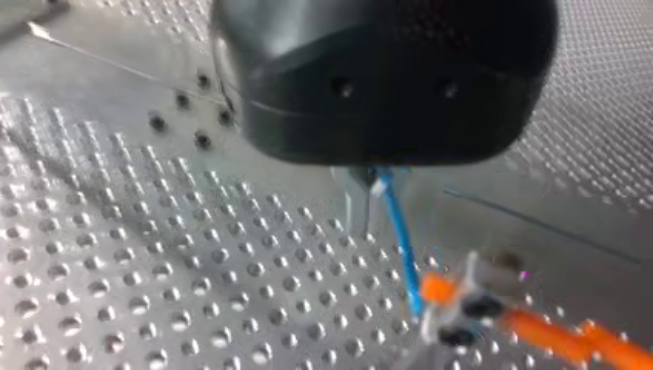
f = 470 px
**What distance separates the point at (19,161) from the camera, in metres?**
0.253

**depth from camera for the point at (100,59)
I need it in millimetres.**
329

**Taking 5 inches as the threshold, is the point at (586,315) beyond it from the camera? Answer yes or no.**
Yes

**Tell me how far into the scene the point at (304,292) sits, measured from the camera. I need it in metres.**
0.241

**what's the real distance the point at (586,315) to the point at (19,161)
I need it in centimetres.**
33.3

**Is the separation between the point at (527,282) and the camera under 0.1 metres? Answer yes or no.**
No

